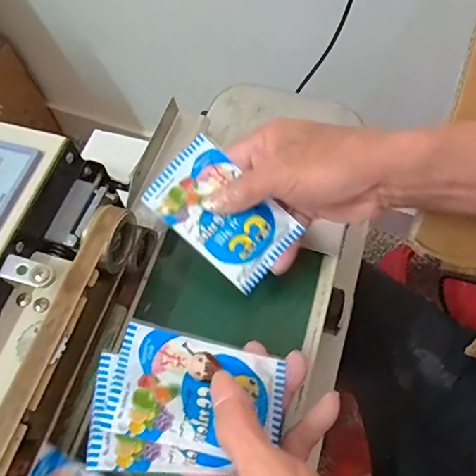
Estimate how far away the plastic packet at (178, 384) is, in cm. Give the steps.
Endpoints: (97, 370), (283, 414)
Actual size ≈ 11.2 cm
Size in the image = √((283 − 97)² + (414 − 370)²) = 191 px
Focal length ≈ 460 px
Depth = focal length × actual size / size in the image = 460 × 11.2 / 191 = 27.0 cm
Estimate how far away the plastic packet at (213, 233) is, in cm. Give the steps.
Endpoints: (168, 164), (275, 262)
Actual size ≈ 10.7 cm
Size in the image = √((275 − 168)² + (262 − 164)²) = 145 px
Depth = focal length × actual size / size in the image = 460 × 10.7 / 145 = 33.9 cm
